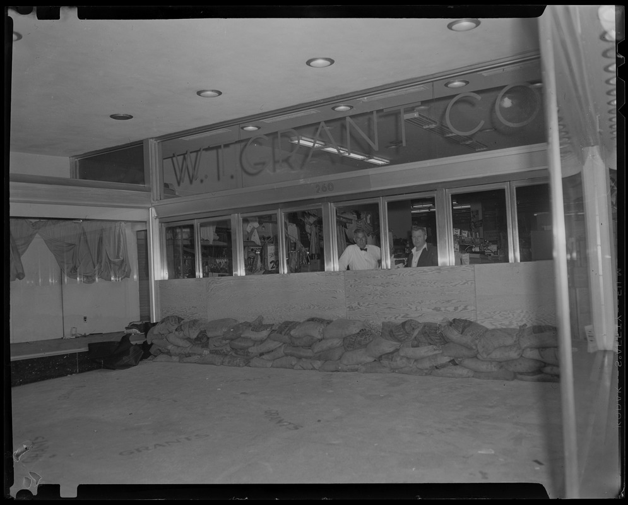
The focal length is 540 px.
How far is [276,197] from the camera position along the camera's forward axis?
7.12 meters

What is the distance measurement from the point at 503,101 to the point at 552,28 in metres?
3.49

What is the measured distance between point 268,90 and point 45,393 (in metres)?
4.11

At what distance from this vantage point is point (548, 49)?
83.7 inches

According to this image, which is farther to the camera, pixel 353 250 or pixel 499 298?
pixel 353 250

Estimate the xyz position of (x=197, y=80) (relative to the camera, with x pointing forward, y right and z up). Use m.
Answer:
(5.82, -1.25, 1.85)

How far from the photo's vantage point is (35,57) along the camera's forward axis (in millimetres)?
5074

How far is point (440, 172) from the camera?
588 centimetres

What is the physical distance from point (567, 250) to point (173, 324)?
20.2 feet

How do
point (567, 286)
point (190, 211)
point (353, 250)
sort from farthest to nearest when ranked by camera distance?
1. point (190, 211)
2. point (353, 250)
3. point (567, 286)

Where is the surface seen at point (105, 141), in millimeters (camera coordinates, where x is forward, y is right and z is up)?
(7992, -3088, 1647)

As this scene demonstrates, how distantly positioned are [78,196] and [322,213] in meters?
3.25

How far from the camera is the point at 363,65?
18.4ft

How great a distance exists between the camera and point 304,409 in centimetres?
445

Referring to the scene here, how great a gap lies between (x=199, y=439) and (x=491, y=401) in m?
2.32

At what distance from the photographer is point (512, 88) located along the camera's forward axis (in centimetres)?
554

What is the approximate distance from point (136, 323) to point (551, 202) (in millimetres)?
6915

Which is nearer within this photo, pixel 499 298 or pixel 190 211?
pixel 499 298

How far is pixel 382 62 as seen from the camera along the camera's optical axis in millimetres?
5551

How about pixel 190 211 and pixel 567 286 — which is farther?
pixel 190 211

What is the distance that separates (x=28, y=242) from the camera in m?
7.01

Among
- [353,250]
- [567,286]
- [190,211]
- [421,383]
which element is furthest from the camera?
[190,211]

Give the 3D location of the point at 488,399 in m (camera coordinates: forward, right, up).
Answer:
(4.43, 1.43, -1.21)
